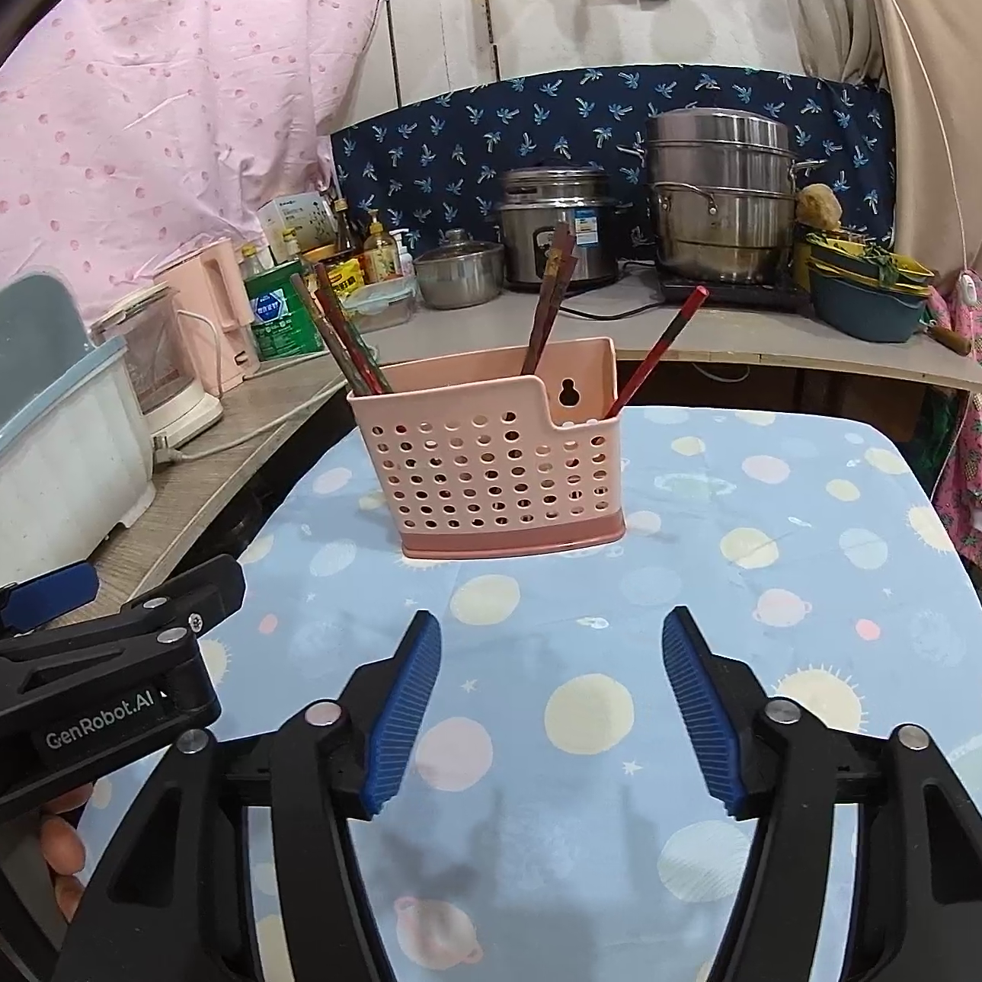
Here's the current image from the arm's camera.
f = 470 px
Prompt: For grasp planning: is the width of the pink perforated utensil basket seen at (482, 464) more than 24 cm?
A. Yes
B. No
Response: B

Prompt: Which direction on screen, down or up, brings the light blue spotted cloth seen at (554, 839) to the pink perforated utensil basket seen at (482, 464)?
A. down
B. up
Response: B

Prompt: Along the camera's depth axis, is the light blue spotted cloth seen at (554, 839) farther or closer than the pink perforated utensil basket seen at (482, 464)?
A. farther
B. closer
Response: B

